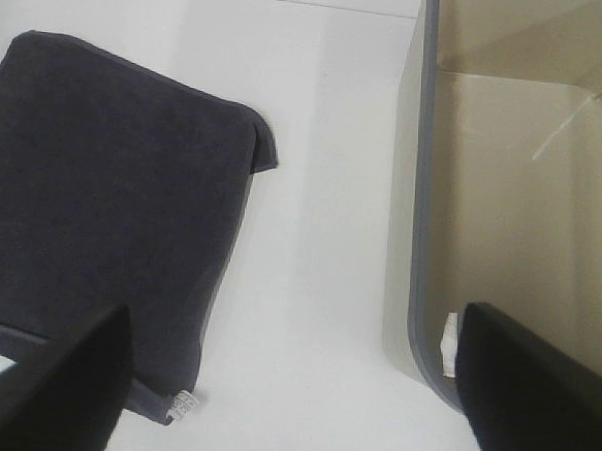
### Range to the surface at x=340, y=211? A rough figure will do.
20 in

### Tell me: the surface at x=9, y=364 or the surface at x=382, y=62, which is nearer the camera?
the surface at x=9, y=364

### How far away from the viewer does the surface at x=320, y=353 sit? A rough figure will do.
19 in

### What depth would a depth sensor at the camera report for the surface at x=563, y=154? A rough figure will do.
21 in

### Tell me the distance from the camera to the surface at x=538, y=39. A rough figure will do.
19 in

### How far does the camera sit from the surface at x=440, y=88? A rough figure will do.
21 in

